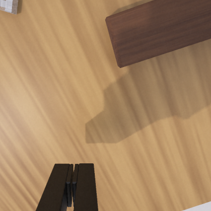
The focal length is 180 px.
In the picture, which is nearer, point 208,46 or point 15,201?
point 208,46

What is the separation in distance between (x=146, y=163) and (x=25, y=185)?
0.092 meters

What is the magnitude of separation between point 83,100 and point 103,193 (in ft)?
0.252

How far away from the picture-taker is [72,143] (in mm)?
123

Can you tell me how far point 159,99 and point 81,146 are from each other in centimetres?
6.0

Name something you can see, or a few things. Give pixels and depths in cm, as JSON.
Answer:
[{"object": "block", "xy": [177, 22], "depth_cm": 9.1}]

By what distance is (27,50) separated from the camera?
0.102 meters

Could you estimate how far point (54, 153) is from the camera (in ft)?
0.409

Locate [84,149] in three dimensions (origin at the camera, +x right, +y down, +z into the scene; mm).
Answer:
(-15, 31, 125)

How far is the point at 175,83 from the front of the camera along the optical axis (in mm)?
115

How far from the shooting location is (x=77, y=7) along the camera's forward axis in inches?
3.82

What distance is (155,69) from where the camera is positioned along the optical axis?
0.364 feet

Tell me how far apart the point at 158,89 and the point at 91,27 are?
0.180ft

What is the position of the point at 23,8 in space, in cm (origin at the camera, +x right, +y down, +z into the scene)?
(-4.4, -5.2, 9.5)

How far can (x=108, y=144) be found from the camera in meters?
0.125

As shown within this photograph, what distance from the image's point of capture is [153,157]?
13.1cm
